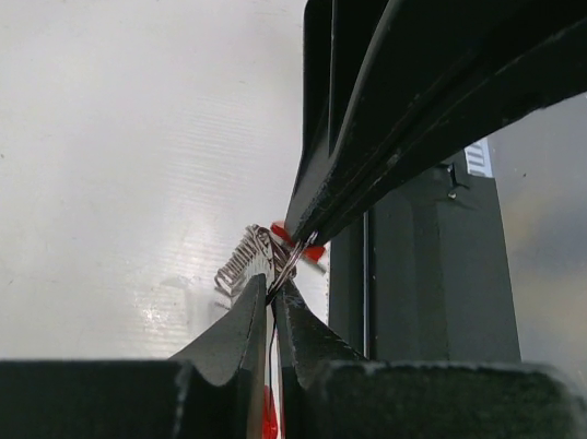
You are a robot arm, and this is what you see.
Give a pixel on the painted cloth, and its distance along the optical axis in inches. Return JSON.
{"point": null, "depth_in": null}
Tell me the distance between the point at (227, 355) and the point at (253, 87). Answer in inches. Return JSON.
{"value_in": 13.9}
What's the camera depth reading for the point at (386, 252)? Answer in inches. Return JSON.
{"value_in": 14.5}
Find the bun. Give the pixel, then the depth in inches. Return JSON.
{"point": null, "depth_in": null}
